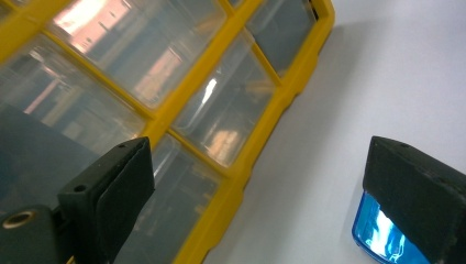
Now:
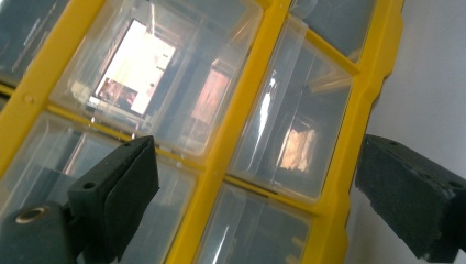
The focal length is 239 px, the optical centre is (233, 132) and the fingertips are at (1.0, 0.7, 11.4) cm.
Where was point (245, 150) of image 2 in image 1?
[188, 114]
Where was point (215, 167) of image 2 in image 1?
[163, 119]
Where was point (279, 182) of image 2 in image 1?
[207, 147]
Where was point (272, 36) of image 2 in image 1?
[227, 39]
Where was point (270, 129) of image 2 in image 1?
[210, 105]
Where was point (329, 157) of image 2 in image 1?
[244, 140]
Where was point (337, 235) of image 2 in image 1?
[236, 193]
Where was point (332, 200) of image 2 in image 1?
[239, 169]
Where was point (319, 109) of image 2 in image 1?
[248, 105]
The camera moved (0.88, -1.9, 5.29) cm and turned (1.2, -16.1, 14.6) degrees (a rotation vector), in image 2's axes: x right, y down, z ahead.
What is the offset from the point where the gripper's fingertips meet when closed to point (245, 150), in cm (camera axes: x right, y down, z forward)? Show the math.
Same point in image 1: (188, 114)
Lens distortion: small
Without the rotation = (188, 114) rotated by (-1.2, 16.1, -14.6) degrees = (253, 122)
Disparity in y = 122 - 150 = -28 px
Pixels from centre = 122 - 132 = -10 px
Depth = (focal length · move down - pixels from centre · move ahead) / disparity = (239 · (-1.9) - (-10) · 5.29) / (-28) = (-454.1 - (-52.9)) / (-28) = -401.2 / (-28) = 14.3 cm
Right of the camera = (x - centre x) · depth / focal length = (245 - 233) · 14.3 / 239 = 0.7 cm
Down from the camera = (y - centre y) · depth / focal length = (150 - 132) · 14.3 / 239 = 1.1 cm
Offset = (right, down, depth) - fingertips = (0.7, 1.1, 14.3) - (1.0, 0.7, 11.4) = (-0.3, 0.4, 2.9) cm
Is that point where the fingertips would close? no
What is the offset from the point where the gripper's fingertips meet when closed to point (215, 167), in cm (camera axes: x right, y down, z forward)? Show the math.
Same point in image 1: (163, 119)
Lens distortion: small
Without the rotation = (163, 119) rotated by (-1.2, 16.1, -14.6) degrees = (231, 133)
Disparity in y = 133 - 167 = -34 px
Pixels from centre = 133 - 132 = 1 px
Depth = (focal length · move down - pixels from centre · move ahead) / disparity = (239 · (-1.9) - 1 · 5.29) / (-34) = (-454.1 - 5.29) / (-34) = -459.39 / (-34) = 13.5 cm
Right of the camera = (x - centre x) · depth / focal length = (215 - 233) · 13.5 / 239 = -1.0 cm
Down from the camera = (y - centre y) · depth / focal length = (167 - 132) · 13.5 / 239 = 2.0 cm
Offset = (right, down, depth) - fingertips = (-1.0, 2.0, 13.5) - (1.0, 0.7, 11.4) = (-2.0, 1.3, 2.1) cm
Is that point where the fingertips would close? no
